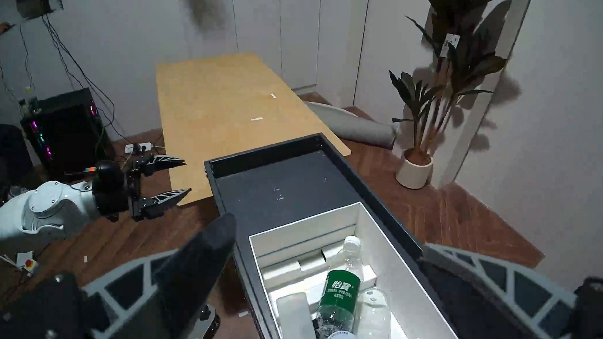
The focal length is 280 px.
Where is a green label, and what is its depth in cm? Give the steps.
Position in the image: (341, 286)
Edges: (337, 306), (345, 270)
Apparent size = √((345 - 337)² + (306 - 270)²) = 37 px
Physical size ≈ 6.1 cm
Depth = focal length · physical size / apparent size = 280 · 6.1 / 37 = 46.2 cm
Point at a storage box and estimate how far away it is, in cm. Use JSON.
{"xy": [423, 337], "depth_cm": 43.5}
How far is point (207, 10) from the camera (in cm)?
208.1
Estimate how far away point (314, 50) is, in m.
2.82
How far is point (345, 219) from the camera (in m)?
0.56
